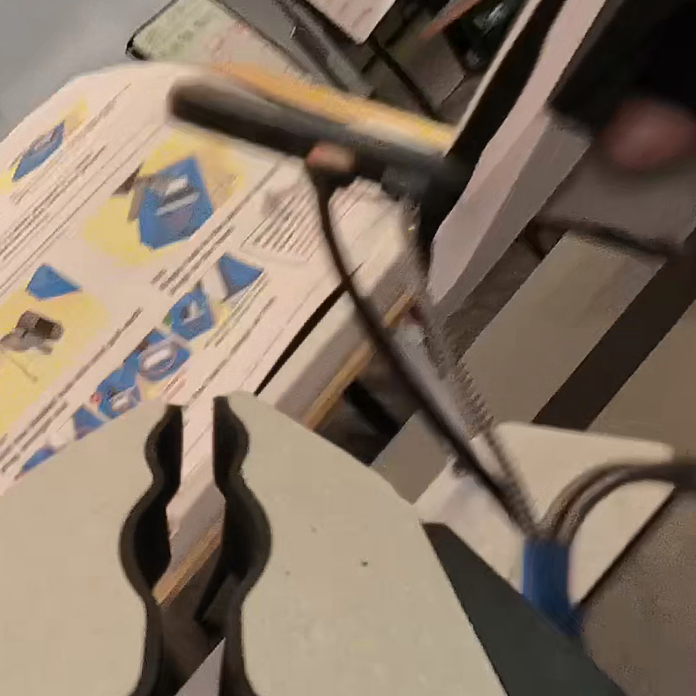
(1) The spot at x=671, y=142 nearer to the lens than the spot at x=160, y=387? Yes or no?
Solution: Yes
(2) How far apart, point to point, are the spot at x=136, y=52 and the spot at x=55, y=353 (cm)? Leave out the unit.
Solution: 124.6
(3) How far away does the spot at x=136, y=52 sit from the point where this was shot (cm)? Leave out the unit.
Solution: 144.2
(4) Under 70 centimeters from the camera, the spot at x=144, y=197? Yes or no?
Solution: Yes
(5) Guess how far the spot at x=55, y=353 is from the lens. Report lengths in cm. Leave out the unit.
Solution: 36.9
(6) The spot at x=30, y=73 or the spot at x=489, y=246, farther from camera?
Solution: spot at x=30, y=73
(7) Measure the spot at x=671, y=142 to the spot at x=30, y=73, straight line. Report lengths in cm. Leave out the unit.
Solution: 480.9
